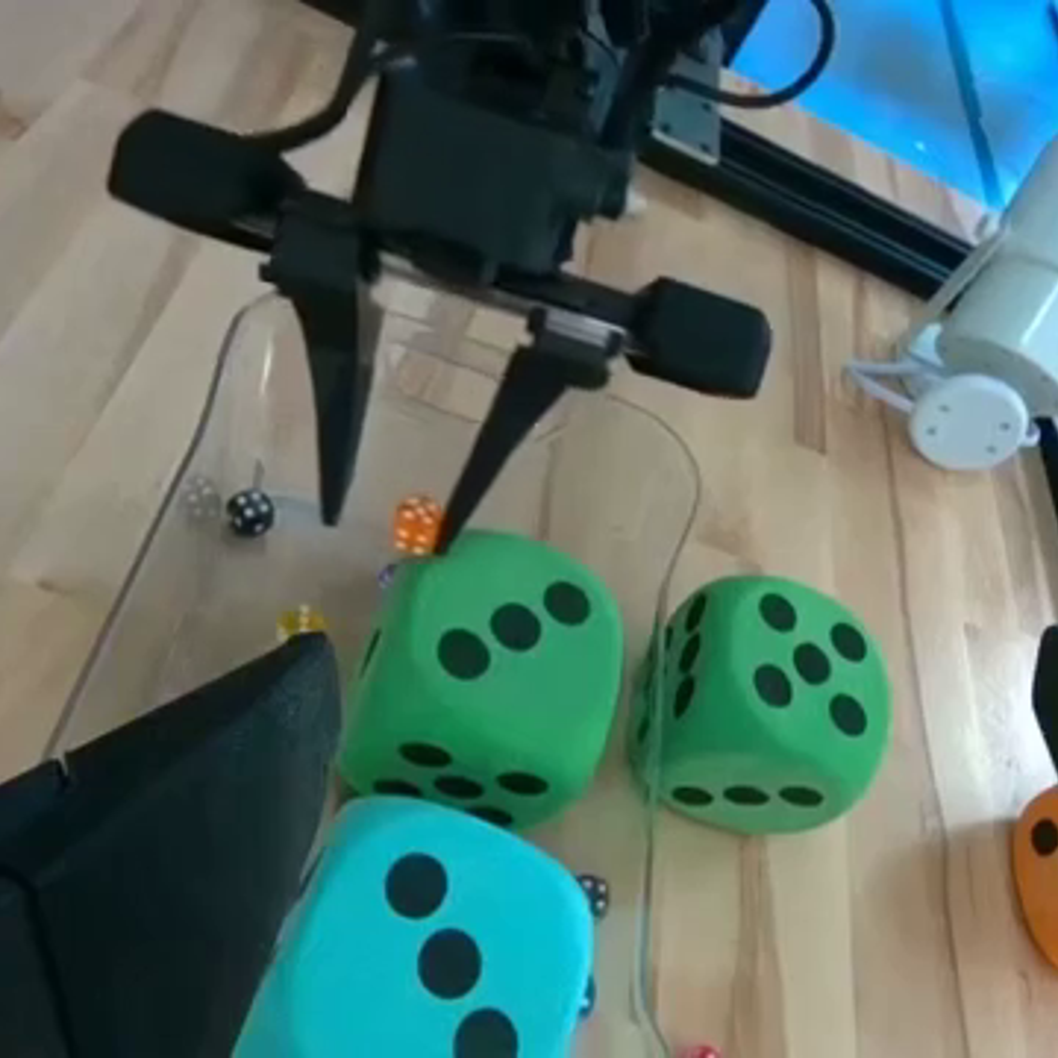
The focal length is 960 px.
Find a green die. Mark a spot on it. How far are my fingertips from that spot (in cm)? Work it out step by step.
Where the fingertips would meet: at (712, 693), depth ≈ 10.9 cm
Green die: at (474, 736), depth ≈ 28.8 cm
Forward = object depth - fingertip depth = 28.8 - 10.9 = 17.9 cm
Right of the fingertips ≈ -5.4 cm
Down from the fingertips ≈ 4.3 cm
Distance = √(forward² + right² + down²) = √(17.9² + (-5.4)² + 4.3²) = 19.2 cm
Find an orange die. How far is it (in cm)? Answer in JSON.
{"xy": [415, 515], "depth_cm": 32.2}
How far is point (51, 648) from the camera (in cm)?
32.6
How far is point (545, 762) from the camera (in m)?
0.30
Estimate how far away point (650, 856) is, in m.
0.38
